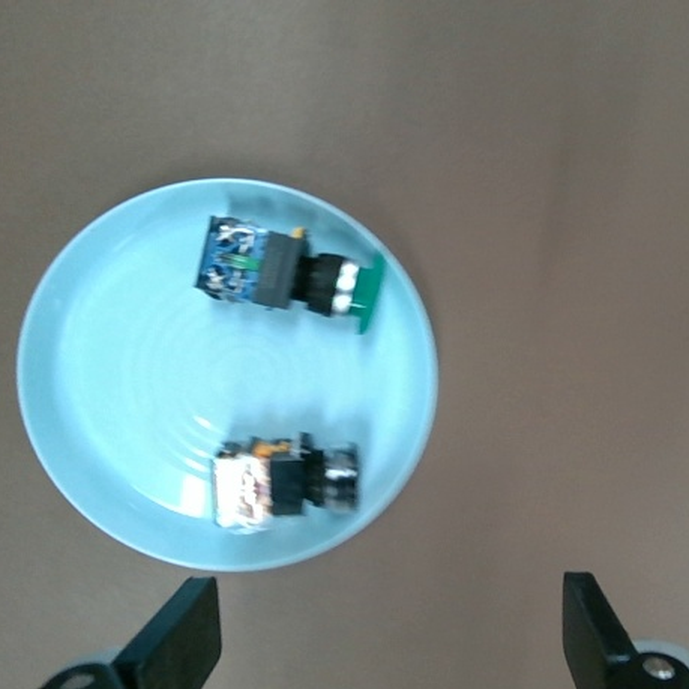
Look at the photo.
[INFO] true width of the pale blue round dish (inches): 7
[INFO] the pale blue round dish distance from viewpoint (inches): 11
